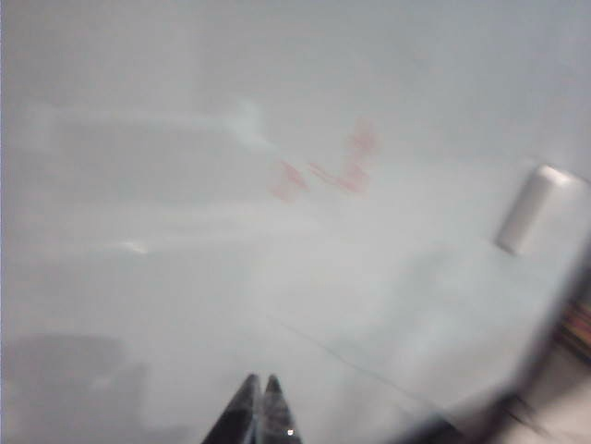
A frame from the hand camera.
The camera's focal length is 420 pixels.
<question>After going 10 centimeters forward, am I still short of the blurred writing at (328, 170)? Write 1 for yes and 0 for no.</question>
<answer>1</answer>
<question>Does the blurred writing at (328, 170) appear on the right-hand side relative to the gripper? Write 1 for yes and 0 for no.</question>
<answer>1</answer>
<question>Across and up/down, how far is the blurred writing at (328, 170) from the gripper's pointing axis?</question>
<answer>right 2.9 centimeters / down 5.9 centimeters</answer>
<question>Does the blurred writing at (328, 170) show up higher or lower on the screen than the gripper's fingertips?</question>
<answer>higher</answer>
